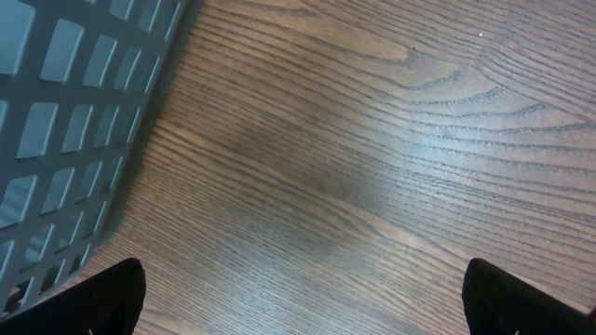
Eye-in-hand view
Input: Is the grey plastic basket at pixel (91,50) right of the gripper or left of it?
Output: left
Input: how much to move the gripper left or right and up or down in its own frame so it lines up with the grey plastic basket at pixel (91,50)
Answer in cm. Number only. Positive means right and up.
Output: -9.9, 6.0
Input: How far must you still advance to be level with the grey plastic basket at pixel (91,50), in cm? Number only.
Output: 8.3
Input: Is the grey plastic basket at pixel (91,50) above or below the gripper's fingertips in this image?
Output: above
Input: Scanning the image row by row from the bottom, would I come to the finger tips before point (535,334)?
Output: no
